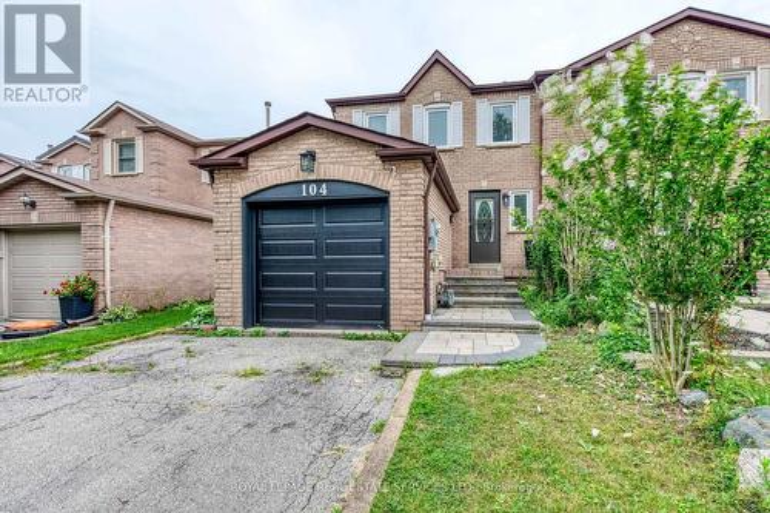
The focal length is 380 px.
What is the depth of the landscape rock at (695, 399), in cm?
318.6
